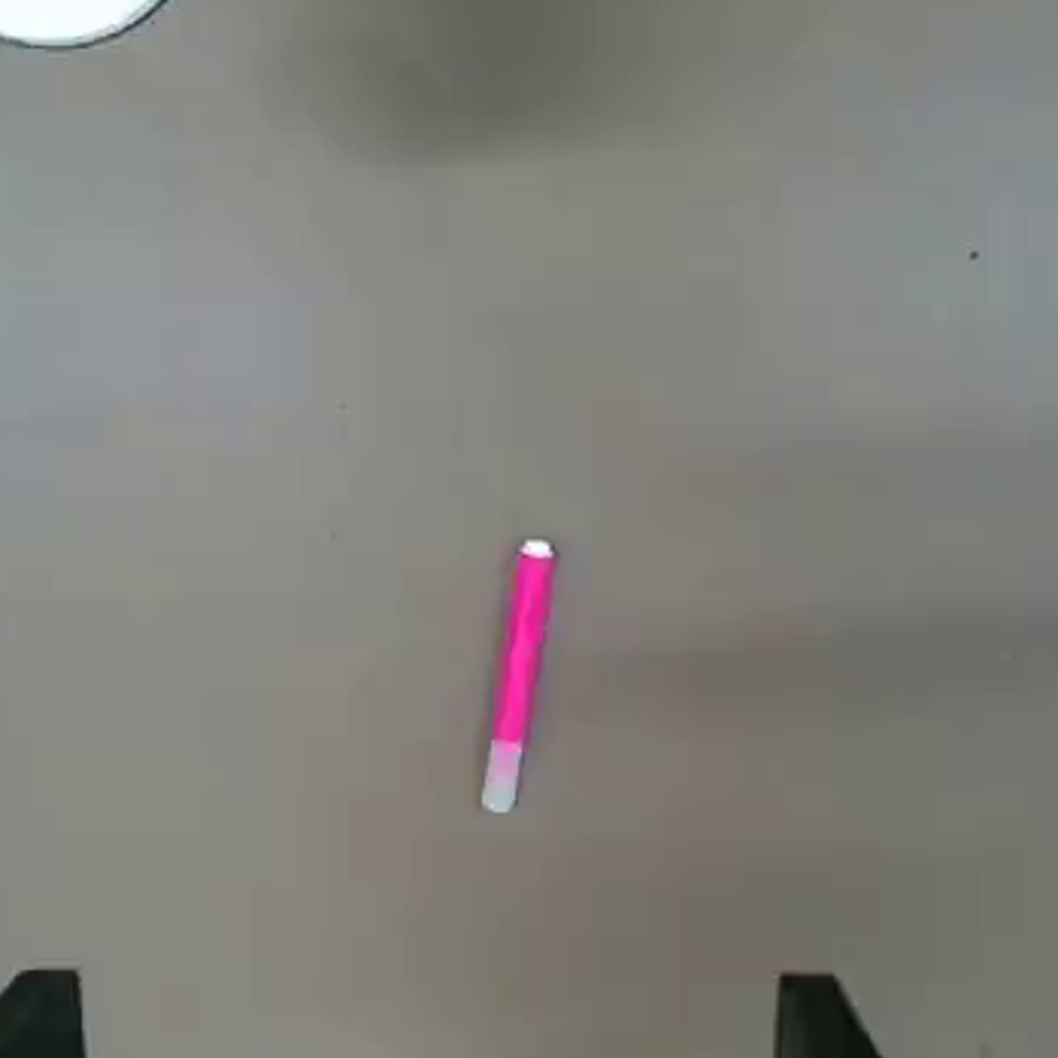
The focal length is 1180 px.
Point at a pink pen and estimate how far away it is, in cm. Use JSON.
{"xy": [532, 607], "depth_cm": 55.4}
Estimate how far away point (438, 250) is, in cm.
53.5
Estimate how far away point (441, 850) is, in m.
0.586
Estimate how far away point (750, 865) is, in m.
0.591
